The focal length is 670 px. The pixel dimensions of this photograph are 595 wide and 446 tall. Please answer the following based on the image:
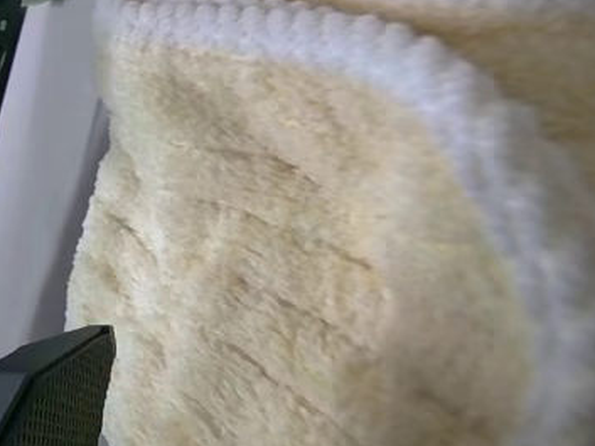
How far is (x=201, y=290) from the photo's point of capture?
131mm

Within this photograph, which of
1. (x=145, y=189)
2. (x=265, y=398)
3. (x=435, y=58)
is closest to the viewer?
(x=435, y=58)

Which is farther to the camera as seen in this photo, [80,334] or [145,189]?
[145,189]

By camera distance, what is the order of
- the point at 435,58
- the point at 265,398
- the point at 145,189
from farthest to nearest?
the point at 145,189 → the point at 265,398 → the point at 435,58

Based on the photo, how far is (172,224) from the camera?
0.479 feet

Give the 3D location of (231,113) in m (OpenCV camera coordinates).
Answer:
(-0.012, -0.020, 0.122)

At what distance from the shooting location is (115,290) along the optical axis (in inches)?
6.72

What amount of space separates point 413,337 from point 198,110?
0.219 feet

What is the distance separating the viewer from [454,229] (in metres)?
0.080

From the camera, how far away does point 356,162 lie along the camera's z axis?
94 millimetres

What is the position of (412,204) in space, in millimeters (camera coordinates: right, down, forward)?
(14, -2, 85)

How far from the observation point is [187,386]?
128mm

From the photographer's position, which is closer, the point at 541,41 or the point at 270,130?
the point at 541,41

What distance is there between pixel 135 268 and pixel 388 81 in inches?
3.89

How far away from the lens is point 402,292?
0.292 feet

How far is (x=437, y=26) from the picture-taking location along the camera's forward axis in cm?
8.5

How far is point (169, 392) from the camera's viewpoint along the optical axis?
0.424ft

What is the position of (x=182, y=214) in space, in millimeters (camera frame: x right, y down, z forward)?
(-24, -2, 142)

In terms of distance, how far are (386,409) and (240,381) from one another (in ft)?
0.129

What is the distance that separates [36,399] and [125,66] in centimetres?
8.9

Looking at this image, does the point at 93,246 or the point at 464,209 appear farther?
the point at 93,246
